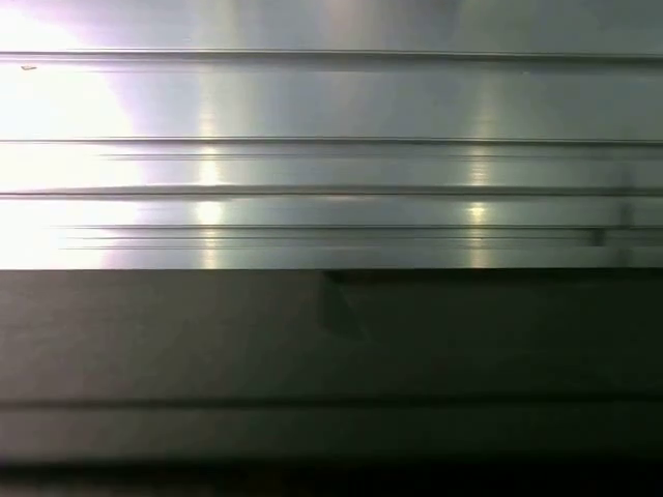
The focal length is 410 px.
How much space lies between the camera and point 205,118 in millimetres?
205

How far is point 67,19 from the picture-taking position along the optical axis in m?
0.186

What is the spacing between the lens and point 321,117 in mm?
205

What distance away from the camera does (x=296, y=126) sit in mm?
207
